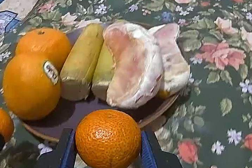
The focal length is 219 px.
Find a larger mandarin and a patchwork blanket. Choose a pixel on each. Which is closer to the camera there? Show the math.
Larger mandarin: pixel (108, 140), depth: about 10.2 cm
Patchwork blanket: pixel (0, 14), depth: about 85.7 cm
Depths: 10.2 < 85.7
Closer to the camera: larger mandarin
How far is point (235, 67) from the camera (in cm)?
20.4
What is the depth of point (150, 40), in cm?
18.2
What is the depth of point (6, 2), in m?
0.91
